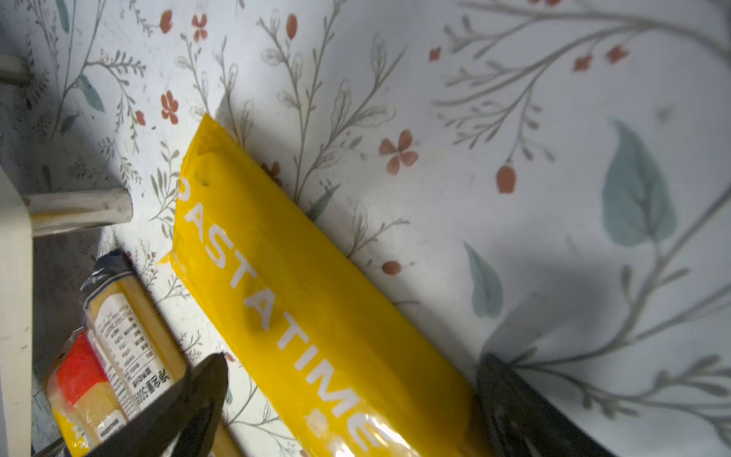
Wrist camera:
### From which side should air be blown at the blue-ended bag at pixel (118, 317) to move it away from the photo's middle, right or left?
right

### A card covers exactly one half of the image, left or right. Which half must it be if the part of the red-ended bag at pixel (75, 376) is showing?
right

